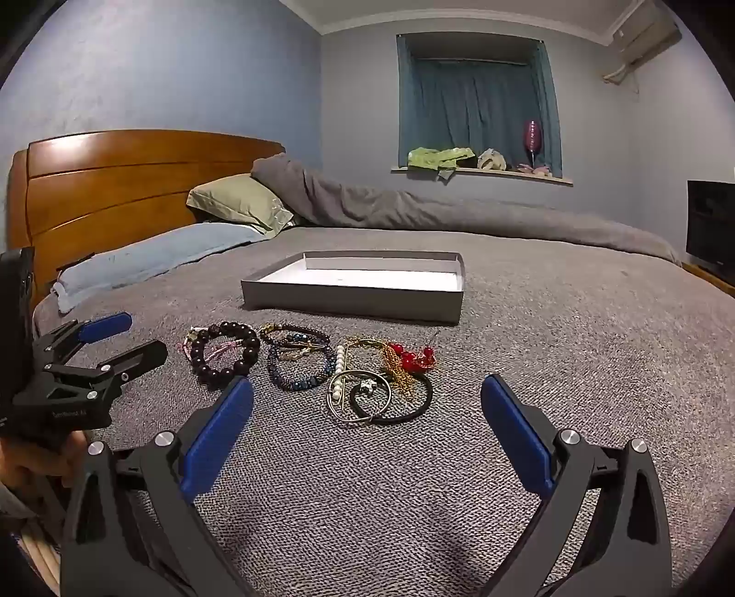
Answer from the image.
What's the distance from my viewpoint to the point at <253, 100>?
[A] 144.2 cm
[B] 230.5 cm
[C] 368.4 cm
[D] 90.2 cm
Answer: [A]
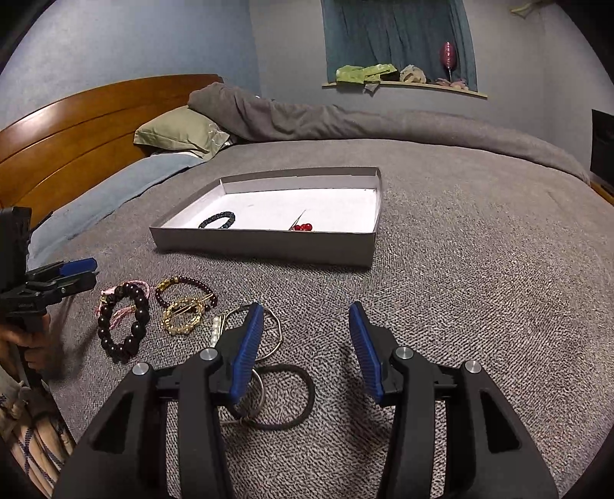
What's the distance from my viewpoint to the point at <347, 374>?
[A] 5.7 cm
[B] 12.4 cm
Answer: [B]
